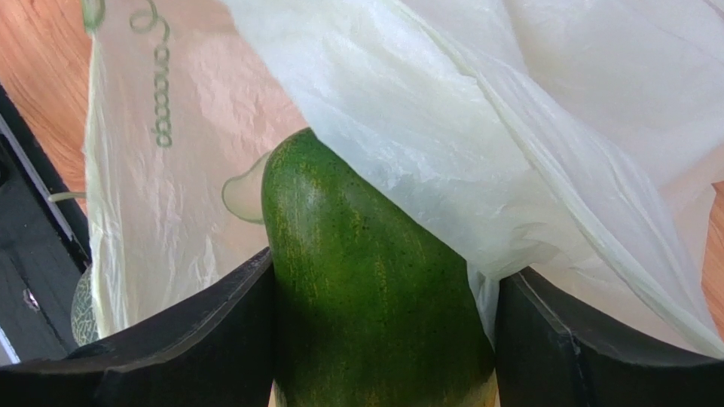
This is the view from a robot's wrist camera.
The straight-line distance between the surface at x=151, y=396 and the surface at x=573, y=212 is 0.08 metres.
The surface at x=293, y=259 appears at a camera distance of 0.12 metres.
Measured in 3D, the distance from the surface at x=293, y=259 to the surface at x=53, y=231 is 0.50 metres.
